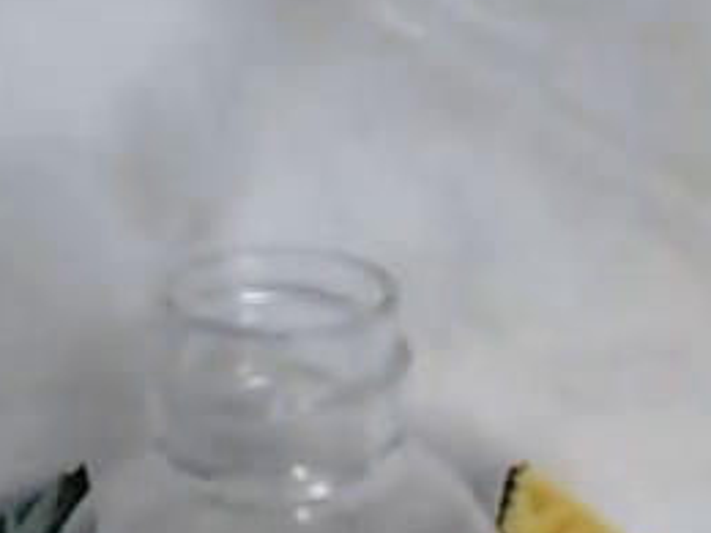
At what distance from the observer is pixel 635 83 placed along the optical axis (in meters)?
0.122

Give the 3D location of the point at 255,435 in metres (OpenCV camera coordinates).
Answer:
(-0.009, 0.016, 0.115)

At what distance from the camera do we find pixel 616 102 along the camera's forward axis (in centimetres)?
12.2

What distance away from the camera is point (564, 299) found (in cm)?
12.7

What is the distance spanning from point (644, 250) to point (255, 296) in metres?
0.039

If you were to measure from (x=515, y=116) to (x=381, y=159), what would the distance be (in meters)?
0.013

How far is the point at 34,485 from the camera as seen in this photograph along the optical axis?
0.417ft

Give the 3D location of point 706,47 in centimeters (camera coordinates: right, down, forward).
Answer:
(3.3, -2.0, 12.1)

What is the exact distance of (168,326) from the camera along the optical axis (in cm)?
12.1

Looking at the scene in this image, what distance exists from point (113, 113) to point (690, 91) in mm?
55

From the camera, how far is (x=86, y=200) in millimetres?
120

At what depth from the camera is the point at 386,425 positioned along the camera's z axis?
0.121 m

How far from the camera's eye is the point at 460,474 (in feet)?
0.425

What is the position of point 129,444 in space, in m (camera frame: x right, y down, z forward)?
(-0.024, 0.019, 0.127)

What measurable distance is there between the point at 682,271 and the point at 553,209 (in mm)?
15

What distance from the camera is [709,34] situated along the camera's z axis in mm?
121

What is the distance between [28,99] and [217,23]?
0.020 m
